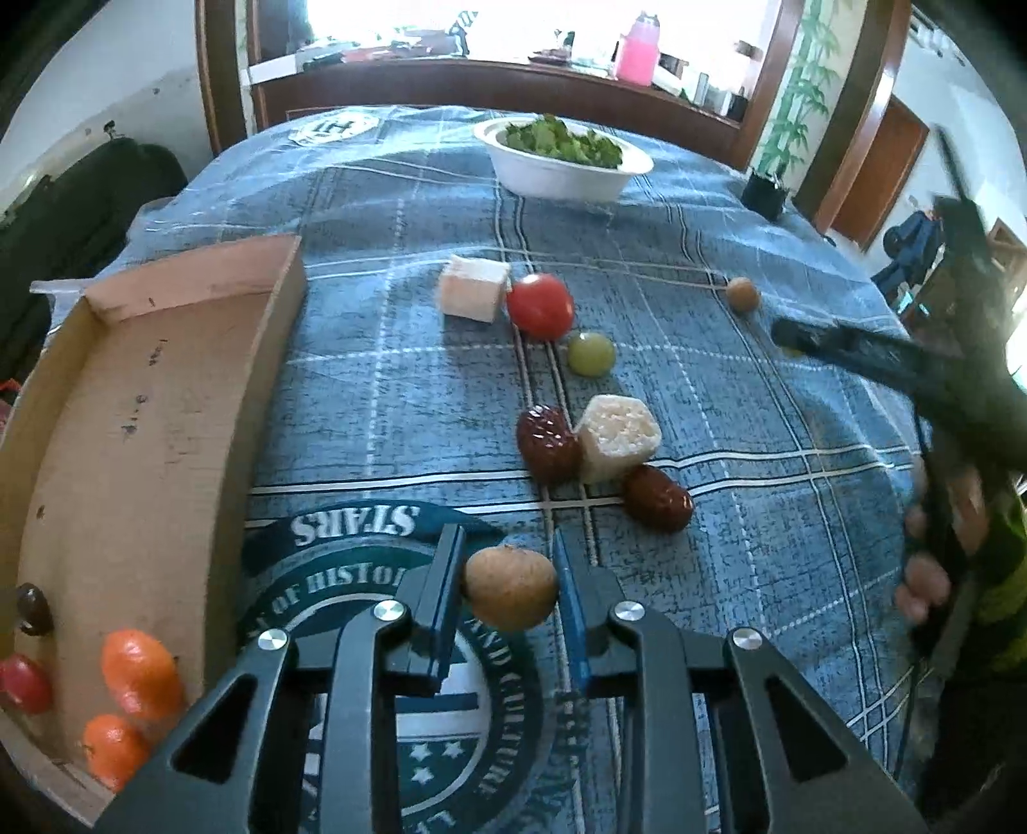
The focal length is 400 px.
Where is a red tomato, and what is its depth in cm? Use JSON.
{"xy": [540, 305], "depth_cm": 17.7}
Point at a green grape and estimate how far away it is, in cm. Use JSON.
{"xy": [590, 351], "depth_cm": 17.6}
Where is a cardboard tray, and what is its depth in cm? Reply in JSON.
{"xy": [172, 363], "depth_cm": 15.7}
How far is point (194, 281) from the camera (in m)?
0.175
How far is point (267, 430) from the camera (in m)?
0.149
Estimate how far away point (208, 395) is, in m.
0.151
